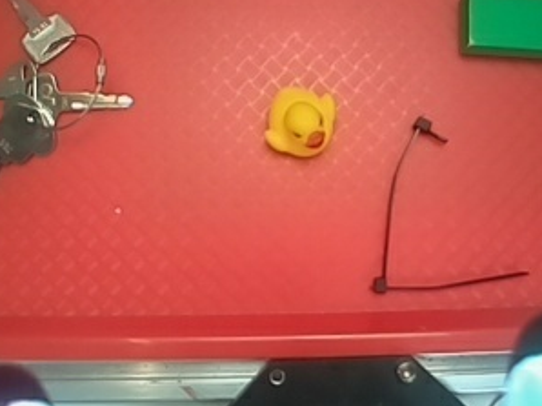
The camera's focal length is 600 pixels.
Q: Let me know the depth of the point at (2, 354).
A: 282 millimetres
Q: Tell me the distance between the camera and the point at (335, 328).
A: 282 millimetres
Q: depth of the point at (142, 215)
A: 294 millimetres
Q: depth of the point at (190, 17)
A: 299 millimetres
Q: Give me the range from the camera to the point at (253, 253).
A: 291 millimetres
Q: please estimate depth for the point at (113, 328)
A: 285 millimetres
